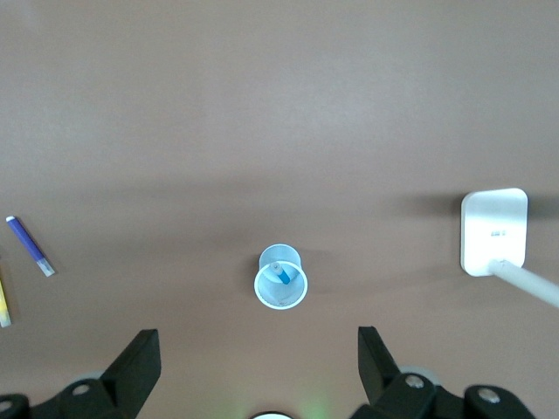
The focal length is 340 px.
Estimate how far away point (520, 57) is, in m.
0.591
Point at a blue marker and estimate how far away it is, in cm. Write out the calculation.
Position in the image: (18, 229)
Edges: (9, 217), (51, 274)
Size in the image = √((51 − 9)² + (274 − 217)²) = 71 px
Real size ≈ 13.3 cm
Depth = focal length × real size / size in the image = 340 × 13.3 / 71 = 63.7 cm
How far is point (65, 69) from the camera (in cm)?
59.1
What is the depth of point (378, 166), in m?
0.629
